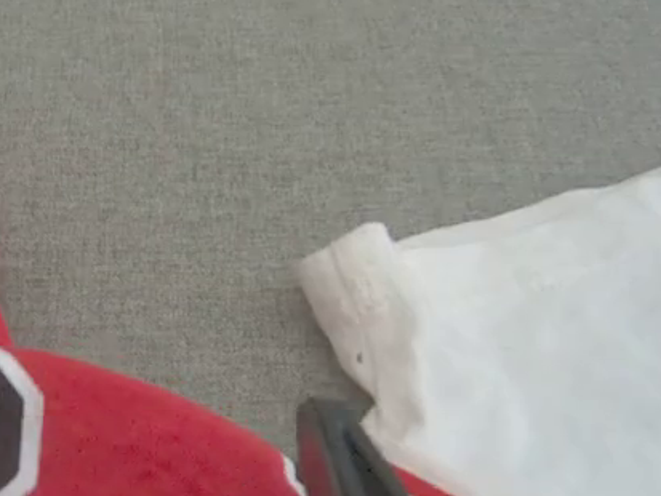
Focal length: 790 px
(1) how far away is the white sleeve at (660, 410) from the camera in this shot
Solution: 185 mm
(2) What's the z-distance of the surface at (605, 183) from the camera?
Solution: 228 mm
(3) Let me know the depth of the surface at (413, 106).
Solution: 235 mm
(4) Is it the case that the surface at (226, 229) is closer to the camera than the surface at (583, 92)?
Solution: Yes
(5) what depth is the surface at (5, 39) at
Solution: 233 mm
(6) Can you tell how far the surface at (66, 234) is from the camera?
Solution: 189 mm
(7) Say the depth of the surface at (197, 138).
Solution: 216 mm
